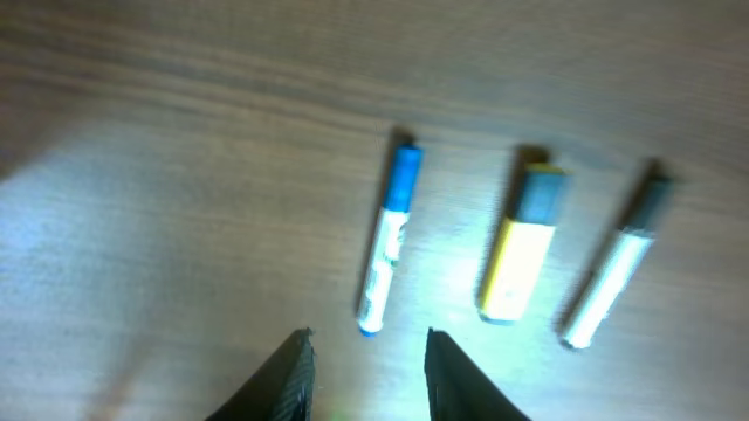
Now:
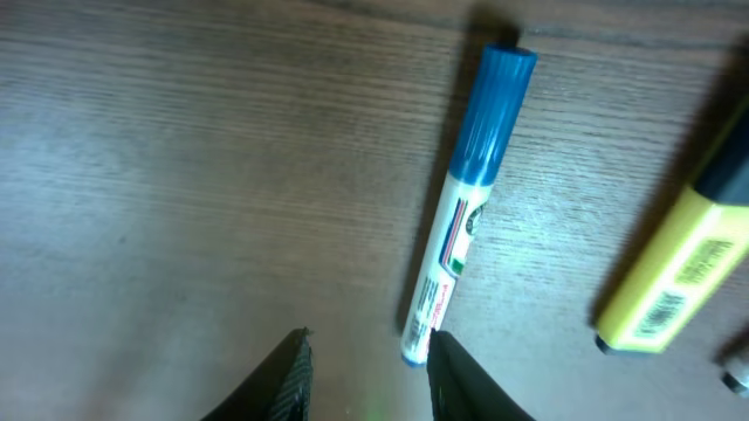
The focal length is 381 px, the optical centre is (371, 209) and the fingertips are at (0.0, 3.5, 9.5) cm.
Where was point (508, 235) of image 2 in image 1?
[422, 246]
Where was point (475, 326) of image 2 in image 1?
[407, 310]
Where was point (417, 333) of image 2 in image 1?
[369, 310]
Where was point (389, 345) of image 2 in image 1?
[351, 324]
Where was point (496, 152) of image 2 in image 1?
[407, 197]
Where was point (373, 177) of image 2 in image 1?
[341, 209]
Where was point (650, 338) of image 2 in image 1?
[512, 312]
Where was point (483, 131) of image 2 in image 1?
[399, 186]
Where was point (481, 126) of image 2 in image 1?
[398, 184]
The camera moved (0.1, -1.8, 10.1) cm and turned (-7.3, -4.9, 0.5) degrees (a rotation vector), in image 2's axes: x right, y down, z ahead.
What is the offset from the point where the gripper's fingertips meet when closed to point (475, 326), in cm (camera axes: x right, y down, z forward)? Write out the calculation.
Same point in image 1: (407, 310)
Lens distortion: small
Without the rotation = (407, 310) rotated by (7.3, 4.9, -0.5) degrees = (440, 260)
Shift in y = 260 - 326 = -66 px
Pixels from centre = 260 - 209 = 51 px
Depth = (focal length * move down - pixels from centre * move ahead) / shift = (381 * (-1.8) - 51 * 10.1) / (-66) = (-685.8 - 515.1) / (-66) = -1200.9 / (-66) = 18.2 cm
Right of the camera = (x - centre x) * depth / focal length = (475 - 371) * 18.2 / 381 = 5.0 cm
Down from the camera = (y - centre y) * depth / focal length = (326 - 209) * 18.2 / 381 = 5.6 cm
Offset = (right, down, depth) - fingertips = (5.0, 5.6, 18.2) - (0.0, 3.5, 9.5) = (5.0, 2.1, 8.7) cm
Between the fingers? no
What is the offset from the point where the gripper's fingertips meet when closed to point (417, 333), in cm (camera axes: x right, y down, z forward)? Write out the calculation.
Same point in image 1: (369, 310)
Lens distortion: small
Without the rotation = (369, 310) rotated by (7.3, 4.9, -0.5) degrees = (402, 260)
Shift in y = 260 - 333 = -73 px
Pixels from centre = 260 - 209 = 51 px
Depth = (focal length * move down - pixels from centre * move ahead) / shift = (381 * (-1.8) - 51 * 10.1) / (-73) = (-685.8 - 515.1) / (-73) = -1200.9 / (-73) = 16.5 cm
Right of the camera = (x - centre x) * depth / focal length = (417 - 371) * 16.5 / 381 = 2.0 cm
Down from the camera = (y - centre y) * depth / focal length = (333 - 209) * 16.5 / 381 = 5.4 cm
Offset = (right, down, depth) - fingertips = (2.0, 5.4, 16.5) - (0.0, 3.5, 9.5) = (2.0, 1.9, 7.0) cm
Between the fingers? no
